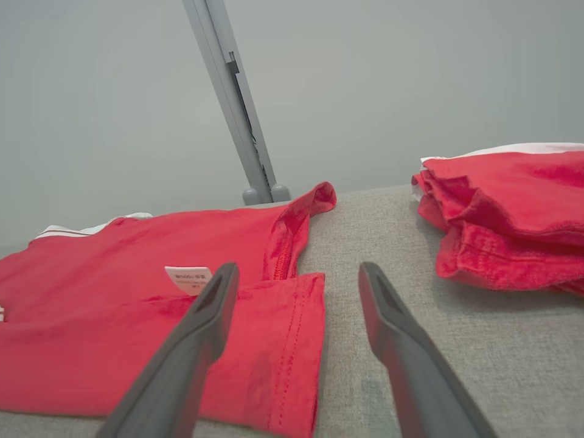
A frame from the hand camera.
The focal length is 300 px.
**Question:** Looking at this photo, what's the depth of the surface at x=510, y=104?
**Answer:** Approx. 51.2 cm

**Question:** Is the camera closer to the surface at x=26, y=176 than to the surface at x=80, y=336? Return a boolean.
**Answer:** False

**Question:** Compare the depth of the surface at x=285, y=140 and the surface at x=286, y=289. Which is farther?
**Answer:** The surface at x=285, y=140

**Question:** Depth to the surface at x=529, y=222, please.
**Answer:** Approx. 13.5 cm

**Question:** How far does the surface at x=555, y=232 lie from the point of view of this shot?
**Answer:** Approx. 13.0 cm

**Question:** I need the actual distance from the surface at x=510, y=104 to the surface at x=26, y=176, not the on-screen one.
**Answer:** Approx. 106.5 cm

